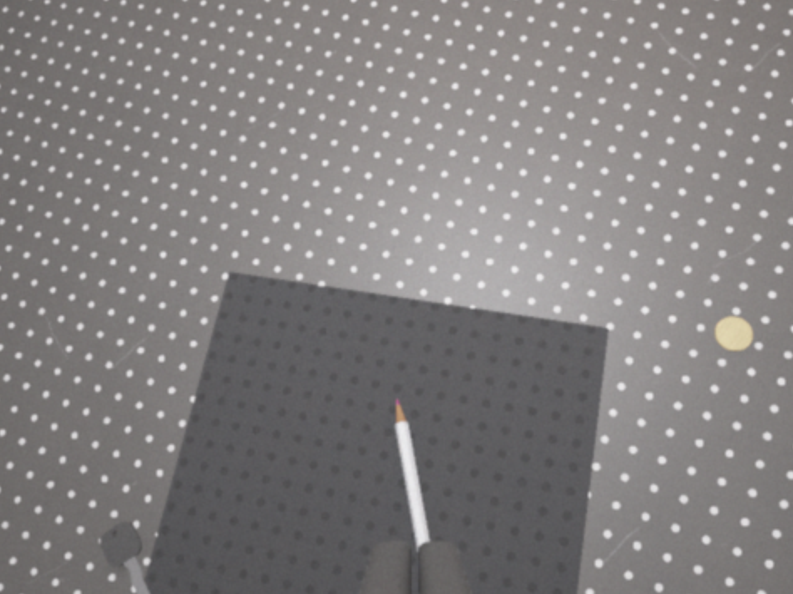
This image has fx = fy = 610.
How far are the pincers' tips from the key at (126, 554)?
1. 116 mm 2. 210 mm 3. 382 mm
3
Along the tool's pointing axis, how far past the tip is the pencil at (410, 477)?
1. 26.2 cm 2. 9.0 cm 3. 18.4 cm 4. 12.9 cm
1
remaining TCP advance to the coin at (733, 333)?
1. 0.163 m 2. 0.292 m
2
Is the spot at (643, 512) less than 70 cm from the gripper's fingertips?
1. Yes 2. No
1
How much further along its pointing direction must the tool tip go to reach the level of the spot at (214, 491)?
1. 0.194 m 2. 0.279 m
2
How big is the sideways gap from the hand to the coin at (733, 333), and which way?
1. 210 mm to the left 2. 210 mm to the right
2
